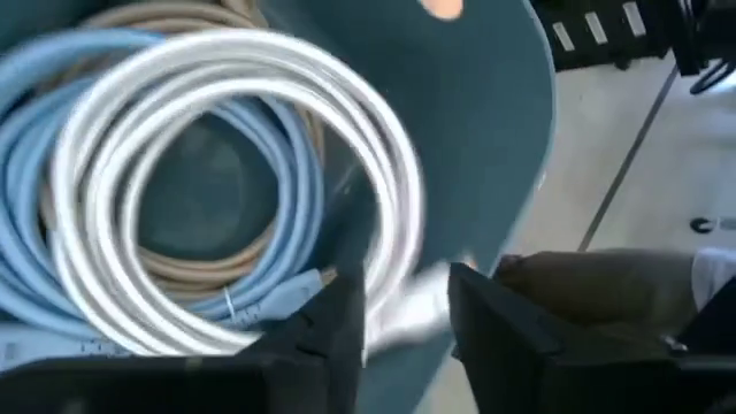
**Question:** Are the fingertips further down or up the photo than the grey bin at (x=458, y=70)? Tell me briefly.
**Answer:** The fingertips are further down in the photo.

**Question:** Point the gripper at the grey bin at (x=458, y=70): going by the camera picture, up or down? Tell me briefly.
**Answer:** Up.

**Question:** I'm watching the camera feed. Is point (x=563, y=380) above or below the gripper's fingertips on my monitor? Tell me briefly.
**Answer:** In the image, point (x=563, y=380) is below the gripper's fingertips.

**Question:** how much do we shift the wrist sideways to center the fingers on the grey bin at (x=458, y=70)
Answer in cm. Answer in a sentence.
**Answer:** I'd say 3.4 cm to the right.

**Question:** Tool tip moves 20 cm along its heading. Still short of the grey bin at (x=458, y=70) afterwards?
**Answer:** no

